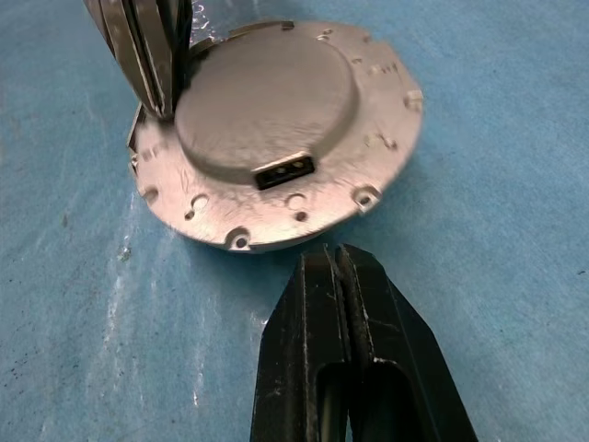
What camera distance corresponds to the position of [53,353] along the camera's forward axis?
132 millimetres

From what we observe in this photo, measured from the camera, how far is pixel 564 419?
101mm

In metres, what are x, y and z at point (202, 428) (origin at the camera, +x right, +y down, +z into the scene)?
(-0.029, 0.064, 0.114)

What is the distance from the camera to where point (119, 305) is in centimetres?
13.6

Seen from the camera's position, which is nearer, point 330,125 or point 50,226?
point 330,125

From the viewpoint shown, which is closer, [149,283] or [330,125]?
[330,125]

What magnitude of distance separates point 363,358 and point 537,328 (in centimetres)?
8.3

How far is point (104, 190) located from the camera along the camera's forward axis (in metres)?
0.162

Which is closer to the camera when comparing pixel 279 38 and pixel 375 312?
pixel 375 312

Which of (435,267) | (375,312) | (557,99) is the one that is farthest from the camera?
(557,99)

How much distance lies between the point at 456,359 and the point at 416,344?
0.060m

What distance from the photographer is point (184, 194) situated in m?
0.109

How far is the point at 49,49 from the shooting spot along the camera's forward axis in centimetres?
22.0

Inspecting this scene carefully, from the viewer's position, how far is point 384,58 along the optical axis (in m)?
0.120

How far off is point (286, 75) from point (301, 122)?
0.85 inches

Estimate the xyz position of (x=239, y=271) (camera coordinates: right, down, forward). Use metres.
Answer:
(-0.020, 0.018, 0.135)

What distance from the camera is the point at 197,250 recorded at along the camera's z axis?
0.141 meters

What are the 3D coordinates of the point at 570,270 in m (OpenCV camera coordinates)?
(0.090, 0.015, 0.118)

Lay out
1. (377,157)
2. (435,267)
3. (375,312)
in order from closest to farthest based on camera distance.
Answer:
(375,312)
(377,157)
(435,267)

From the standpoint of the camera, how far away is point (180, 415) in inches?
4.58

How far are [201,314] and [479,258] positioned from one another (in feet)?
0.324

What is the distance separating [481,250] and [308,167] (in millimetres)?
69

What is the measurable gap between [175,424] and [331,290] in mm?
80
